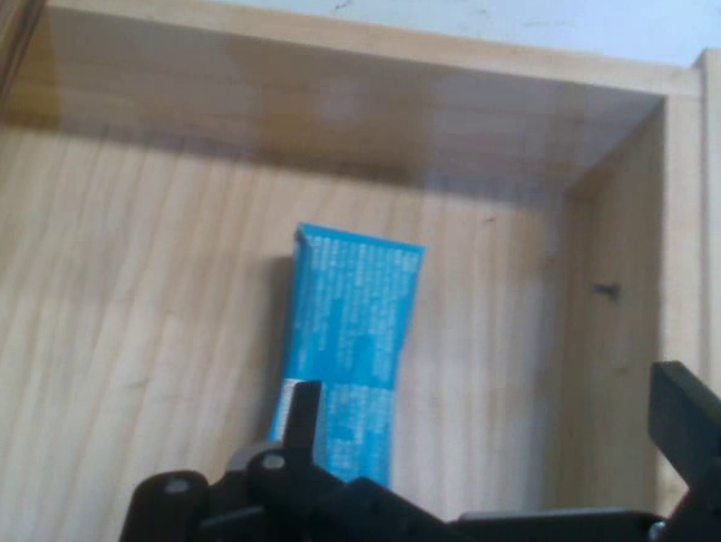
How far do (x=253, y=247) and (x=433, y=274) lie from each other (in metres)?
0.09

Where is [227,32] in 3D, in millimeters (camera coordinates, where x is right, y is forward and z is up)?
(-55, 306, 98)

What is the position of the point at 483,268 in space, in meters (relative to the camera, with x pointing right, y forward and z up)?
(0.060, 0.365, 0.001)

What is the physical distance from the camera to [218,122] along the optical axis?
1.201ft

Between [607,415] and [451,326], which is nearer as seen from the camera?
[607,415]

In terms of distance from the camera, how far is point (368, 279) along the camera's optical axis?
1.017 feet

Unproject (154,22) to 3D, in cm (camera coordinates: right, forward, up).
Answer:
(-8.5, 30.6, 10.3)

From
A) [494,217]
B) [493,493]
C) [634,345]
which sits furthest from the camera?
[494,217]

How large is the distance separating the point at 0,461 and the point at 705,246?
0.980 ft

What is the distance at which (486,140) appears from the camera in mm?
348

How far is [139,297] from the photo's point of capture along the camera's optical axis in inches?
13.77

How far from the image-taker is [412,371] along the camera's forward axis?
344 millimetres

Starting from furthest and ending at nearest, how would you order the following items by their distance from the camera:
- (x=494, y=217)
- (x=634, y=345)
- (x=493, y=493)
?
(x=494, y=217) > (x=493, y=493) > (x=634, y=345)

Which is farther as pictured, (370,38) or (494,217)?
(494,217)

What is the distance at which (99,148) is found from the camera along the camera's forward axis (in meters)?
0.38

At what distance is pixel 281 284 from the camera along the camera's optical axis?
356mm

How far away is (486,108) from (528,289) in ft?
0.30

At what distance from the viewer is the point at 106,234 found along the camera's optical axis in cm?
36.0

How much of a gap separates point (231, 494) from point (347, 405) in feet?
0.55

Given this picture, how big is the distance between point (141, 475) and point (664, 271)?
22.8 centimetres

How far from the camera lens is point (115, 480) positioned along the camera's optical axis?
0.32 meters

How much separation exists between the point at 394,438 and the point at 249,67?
176mm

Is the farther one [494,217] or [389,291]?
[494,217]
